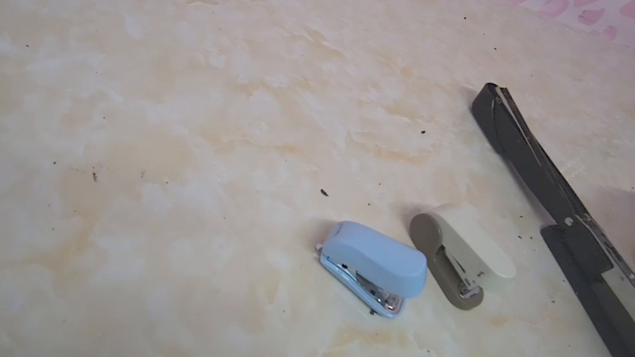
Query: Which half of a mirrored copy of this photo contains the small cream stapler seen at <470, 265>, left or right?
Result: left
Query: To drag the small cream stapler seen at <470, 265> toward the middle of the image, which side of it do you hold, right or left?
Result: left
